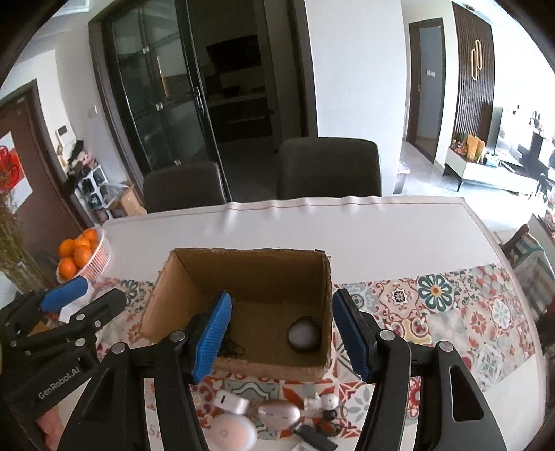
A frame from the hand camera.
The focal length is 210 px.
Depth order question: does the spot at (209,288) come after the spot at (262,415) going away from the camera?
Yes.
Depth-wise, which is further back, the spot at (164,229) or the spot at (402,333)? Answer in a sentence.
For the spot at (164,229) versus the spot at (402,333), the deeper object is the spot at (164,229).
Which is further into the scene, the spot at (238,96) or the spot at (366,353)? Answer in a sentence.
Of the spot at (238,96) and the spot at (366,353), the one farther from the camera is the spot at (238,96).
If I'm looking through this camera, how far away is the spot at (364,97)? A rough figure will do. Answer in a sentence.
The spot at (364,97) appears at a camera distance of 104 cm.
